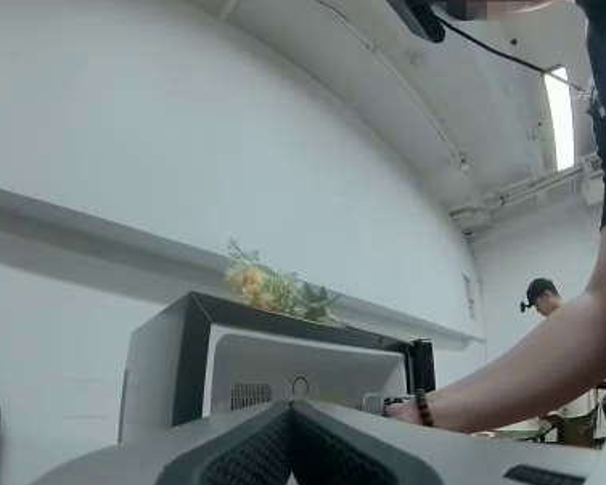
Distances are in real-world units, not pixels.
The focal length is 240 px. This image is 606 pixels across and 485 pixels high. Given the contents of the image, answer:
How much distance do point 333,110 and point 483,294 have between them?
294.1cm

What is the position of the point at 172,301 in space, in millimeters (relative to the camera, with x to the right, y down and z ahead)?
(-425, 183, 710)

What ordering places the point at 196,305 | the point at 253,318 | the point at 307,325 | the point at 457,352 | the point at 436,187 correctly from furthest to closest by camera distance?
the point at 436,187
the point at 457,352
the point at 307,325
the point at 253,318
the point at 196,305

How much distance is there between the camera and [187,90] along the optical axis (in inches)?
35.99

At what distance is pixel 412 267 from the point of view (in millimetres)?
1655

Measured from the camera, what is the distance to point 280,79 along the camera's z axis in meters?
1.413

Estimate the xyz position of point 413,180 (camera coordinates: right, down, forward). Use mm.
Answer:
(1111, -643, 2355)

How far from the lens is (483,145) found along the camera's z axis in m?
2.173

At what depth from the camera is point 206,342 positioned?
6.48 inches

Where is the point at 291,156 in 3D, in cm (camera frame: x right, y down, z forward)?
(-5.3, -42.7, 118.9)

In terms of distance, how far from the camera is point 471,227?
307.9 cm

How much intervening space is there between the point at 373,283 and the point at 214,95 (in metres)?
1.208

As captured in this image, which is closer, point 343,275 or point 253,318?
point 253,318

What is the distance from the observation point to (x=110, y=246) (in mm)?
640

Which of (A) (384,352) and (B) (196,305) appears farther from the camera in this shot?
(A) (384,352)

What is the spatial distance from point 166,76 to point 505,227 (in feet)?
13.148

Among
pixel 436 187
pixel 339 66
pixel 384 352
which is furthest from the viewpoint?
pixel 436 187

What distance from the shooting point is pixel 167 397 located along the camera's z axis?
0.458 feet

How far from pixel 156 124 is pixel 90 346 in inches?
30.27

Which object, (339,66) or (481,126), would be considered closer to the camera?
(339,66)

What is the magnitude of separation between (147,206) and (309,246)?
0.641 meters

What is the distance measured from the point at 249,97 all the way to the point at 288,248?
820 mm

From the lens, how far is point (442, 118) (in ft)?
6.635
